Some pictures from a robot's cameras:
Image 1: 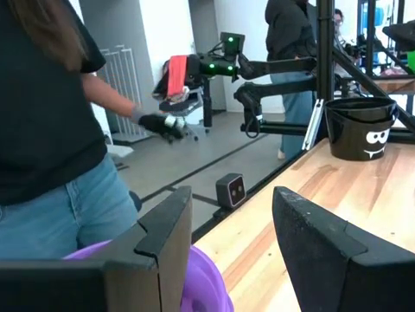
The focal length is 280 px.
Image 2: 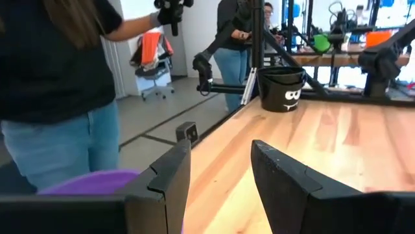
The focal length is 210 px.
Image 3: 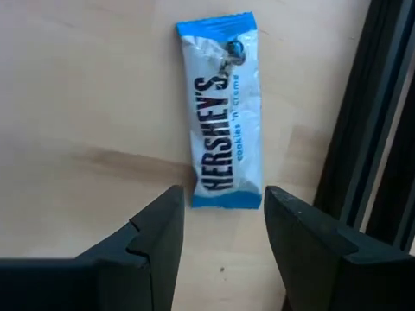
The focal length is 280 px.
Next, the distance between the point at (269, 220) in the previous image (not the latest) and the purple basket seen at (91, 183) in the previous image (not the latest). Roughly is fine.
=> 0.2m
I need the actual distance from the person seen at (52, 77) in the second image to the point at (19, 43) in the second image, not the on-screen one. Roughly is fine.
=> 0.1m
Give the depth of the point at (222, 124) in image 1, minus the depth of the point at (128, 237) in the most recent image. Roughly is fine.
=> 4.9m
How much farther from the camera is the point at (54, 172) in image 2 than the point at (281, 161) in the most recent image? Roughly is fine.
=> 0.6m
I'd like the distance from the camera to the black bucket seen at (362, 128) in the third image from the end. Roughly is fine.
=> 0.6m
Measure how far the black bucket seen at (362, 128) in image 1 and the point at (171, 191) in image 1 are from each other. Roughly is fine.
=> 2.3m
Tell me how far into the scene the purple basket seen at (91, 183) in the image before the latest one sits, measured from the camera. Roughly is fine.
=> 0.2m
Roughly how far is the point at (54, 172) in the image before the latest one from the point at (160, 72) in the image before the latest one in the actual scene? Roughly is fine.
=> 3.7m
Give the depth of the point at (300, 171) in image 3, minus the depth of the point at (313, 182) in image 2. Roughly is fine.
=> 0.1m
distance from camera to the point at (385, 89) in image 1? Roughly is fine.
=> 1.6m
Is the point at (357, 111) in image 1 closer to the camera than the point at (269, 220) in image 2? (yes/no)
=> no
